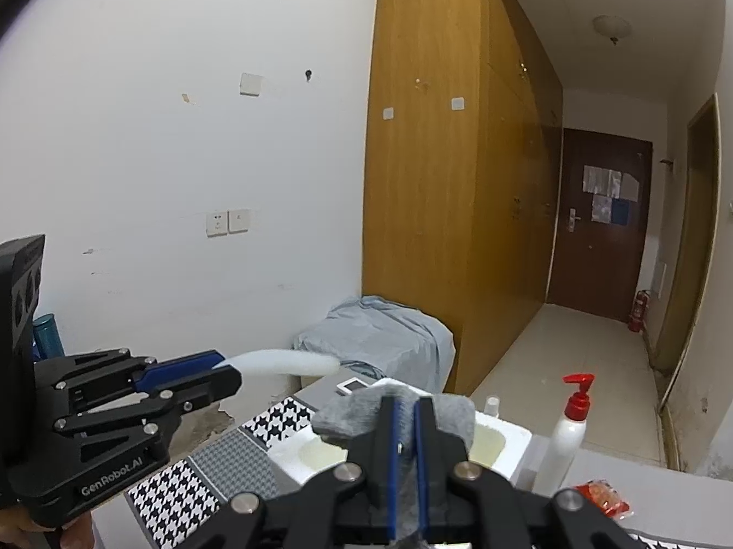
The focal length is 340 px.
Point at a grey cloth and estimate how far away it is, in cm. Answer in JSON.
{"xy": [372, 333], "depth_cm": 143.3}
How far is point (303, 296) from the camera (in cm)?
142.9
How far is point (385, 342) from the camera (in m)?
1.353
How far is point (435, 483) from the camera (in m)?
0.074
